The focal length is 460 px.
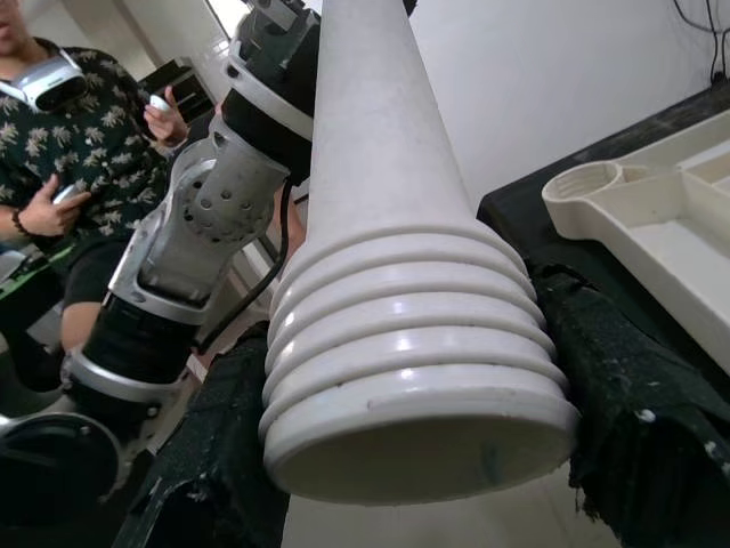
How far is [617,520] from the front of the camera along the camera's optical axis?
6.5cm

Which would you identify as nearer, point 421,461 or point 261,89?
point 421,461

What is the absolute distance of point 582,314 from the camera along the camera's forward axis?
7.2 cm

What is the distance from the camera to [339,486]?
77mm

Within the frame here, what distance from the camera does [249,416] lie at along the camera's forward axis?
0.228 ft

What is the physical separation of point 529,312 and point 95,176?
43.72 inches

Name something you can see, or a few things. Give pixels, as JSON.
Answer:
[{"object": "seated person", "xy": [67, 114]}, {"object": "round corner socket", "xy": [594, 188]}]

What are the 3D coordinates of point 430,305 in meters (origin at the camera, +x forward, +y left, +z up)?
(0.061, -0.009, -0.005)

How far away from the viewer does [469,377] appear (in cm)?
5.7

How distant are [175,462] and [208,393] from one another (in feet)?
0.041

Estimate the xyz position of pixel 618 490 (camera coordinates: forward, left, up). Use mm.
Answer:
(62, -34, -30)

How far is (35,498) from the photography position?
0.779 feet

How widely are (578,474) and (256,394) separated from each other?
0.164 feet

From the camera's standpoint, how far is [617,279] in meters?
0.369

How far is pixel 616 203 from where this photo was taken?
39.4 cm

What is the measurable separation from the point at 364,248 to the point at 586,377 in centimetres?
3.6

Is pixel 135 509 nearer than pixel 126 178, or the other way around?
pixel 135 509

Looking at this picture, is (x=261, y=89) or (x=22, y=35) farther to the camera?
(x=22, y=35)
